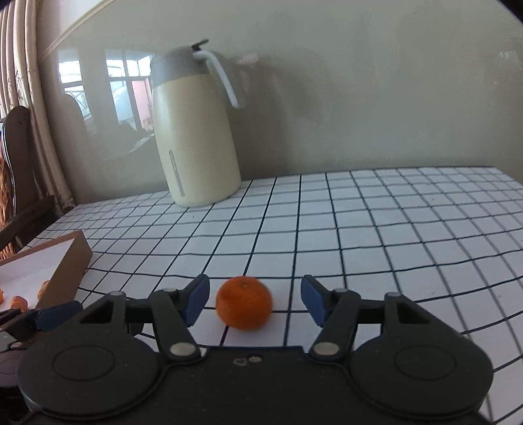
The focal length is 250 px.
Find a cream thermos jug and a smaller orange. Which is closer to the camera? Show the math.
Cream thermos jug: pixel (193, 135), depth ≈ 34.8 cm
Smaller orange: pixel (244, 301), depth ≈ 15.6 cm
Compare the depths: 15.6 < 34.8
Answer: smaller orange
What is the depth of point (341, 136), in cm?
42.8
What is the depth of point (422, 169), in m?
0.379
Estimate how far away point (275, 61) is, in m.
0.384
